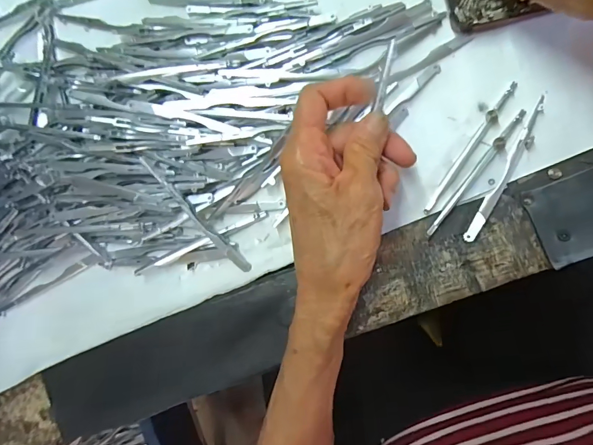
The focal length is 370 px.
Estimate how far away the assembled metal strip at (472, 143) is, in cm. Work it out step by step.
Edge pixels: (515, 81), (426, 214)
Physical span ≈ 10.4 cm
Span in pixels = √((515 - 426)² + (214 - 81)²) = 160 px
Distance = focal length · physical span / span in pixels = 370 · 10.4 / 160 = 24.1 cm
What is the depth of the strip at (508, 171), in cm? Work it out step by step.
Edge pixels: (545, 95), (466, 242)
Physical span ≈ 10.7 cm
Span in pixels = √((545 - 466)² + (242 - 95)²) = 167 px
Distance = focal length · physical span / span in pixels = 370 · 10.7 / 167 = 23.7 cm
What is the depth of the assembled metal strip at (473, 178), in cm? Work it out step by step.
Edge pixels: (524, 110), (427, 237)
Physical span ≈ 10.4 cm
Span in pixels = √((524 - 427)² + (237 - 110)²) = 160 px
Distance = focal length · physical span / span in pixels = 370 · 10.4 / 160 = 24.1 cm
